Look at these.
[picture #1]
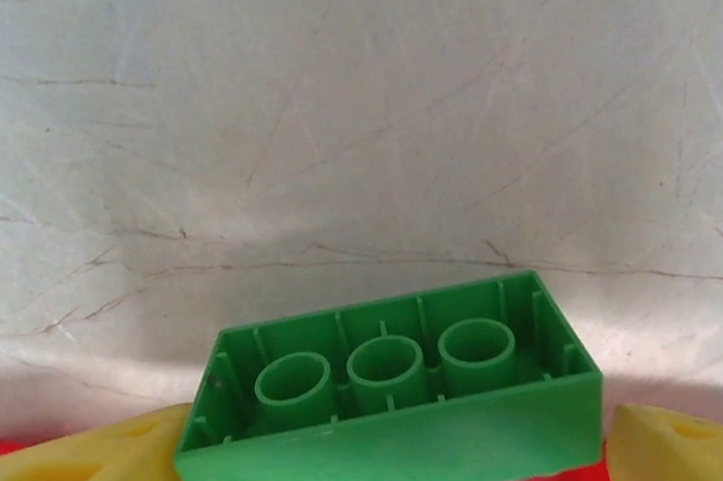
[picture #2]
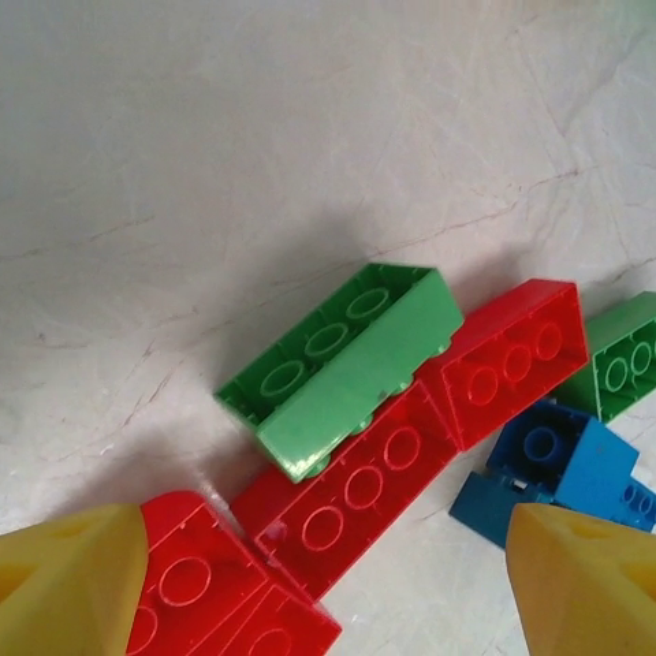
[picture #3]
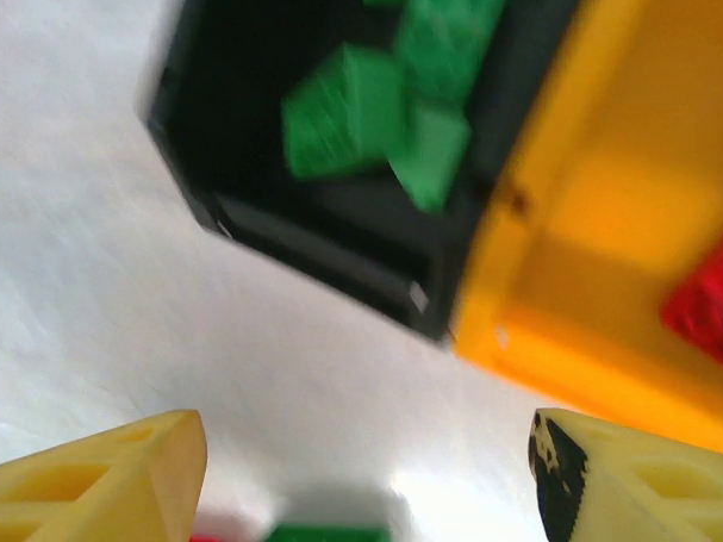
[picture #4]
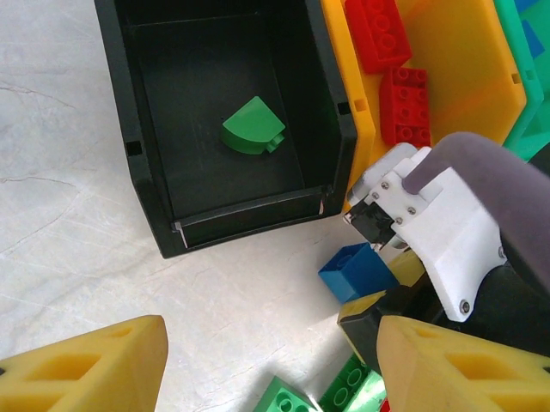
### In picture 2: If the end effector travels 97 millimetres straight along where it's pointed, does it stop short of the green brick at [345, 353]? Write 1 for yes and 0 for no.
0

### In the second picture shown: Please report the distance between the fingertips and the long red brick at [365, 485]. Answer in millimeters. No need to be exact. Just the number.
63

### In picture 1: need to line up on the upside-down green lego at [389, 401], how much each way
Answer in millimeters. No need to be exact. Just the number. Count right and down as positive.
[-4, -15]

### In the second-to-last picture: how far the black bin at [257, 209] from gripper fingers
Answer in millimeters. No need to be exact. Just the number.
112

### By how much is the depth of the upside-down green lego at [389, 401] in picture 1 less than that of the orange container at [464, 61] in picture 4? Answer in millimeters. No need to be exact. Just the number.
160

